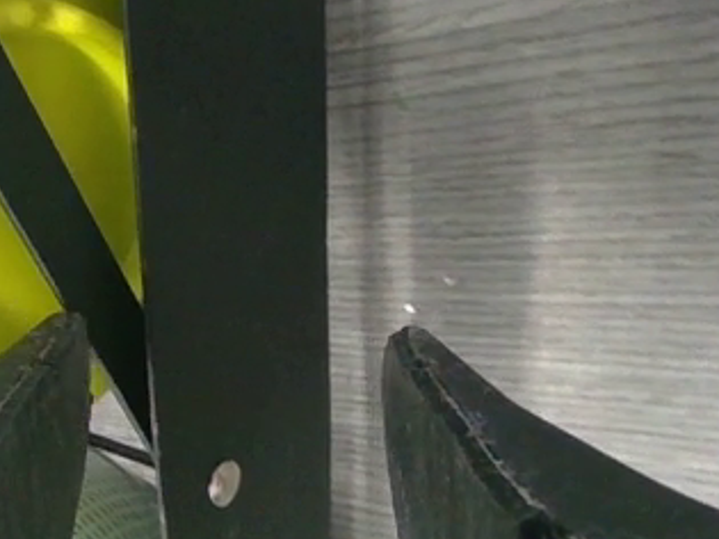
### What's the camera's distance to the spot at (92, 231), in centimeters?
14.0 centimeters

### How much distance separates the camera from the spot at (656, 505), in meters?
0.083 meters

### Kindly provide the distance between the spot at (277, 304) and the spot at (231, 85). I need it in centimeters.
3.8 centimeters

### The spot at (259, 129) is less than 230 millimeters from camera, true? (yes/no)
yes

